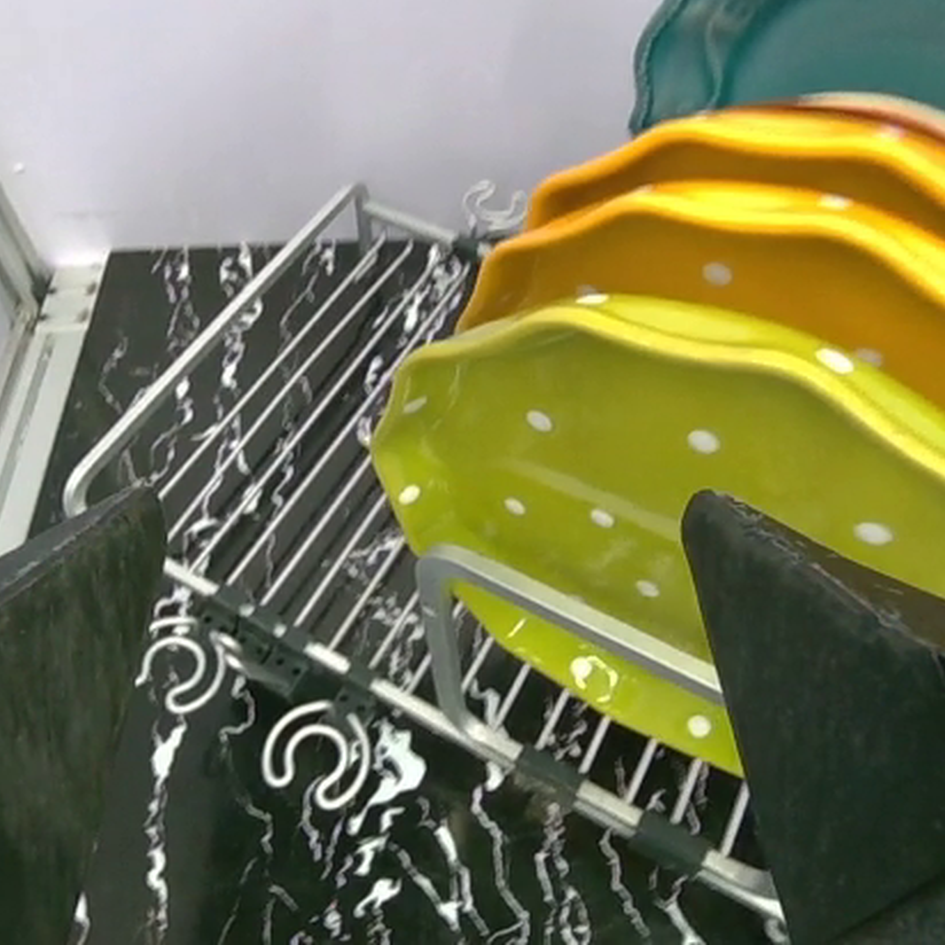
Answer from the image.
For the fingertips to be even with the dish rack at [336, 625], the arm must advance six inches.
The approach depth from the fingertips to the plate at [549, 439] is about three inches.
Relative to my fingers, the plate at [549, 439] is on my right.
